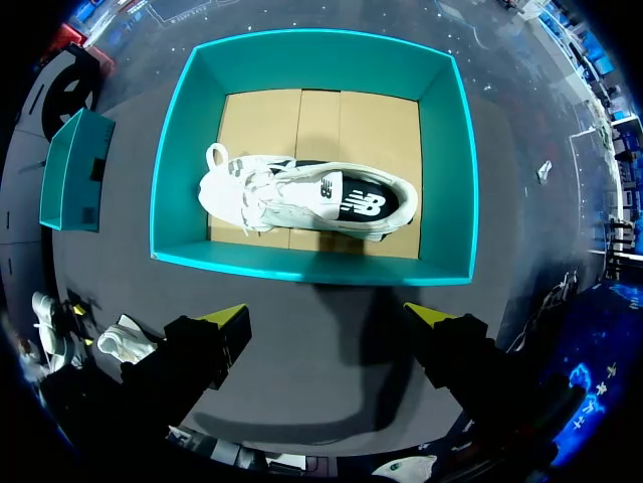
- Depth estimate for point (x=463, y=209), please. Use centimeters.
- 21.3 centimeters
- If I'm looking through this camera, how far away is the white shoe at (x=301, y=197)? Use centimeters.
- 22.7 centimeters
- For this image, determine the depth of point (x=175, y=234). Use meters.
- 0.230 meters
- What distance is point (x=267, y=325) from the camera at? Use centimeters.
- 32.9 centimeters
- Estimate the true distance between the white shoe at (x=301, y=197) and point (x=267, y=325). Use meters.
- 0.233 meters
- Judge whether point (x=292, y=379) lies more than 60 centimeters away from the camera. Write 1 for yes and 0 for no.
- 0
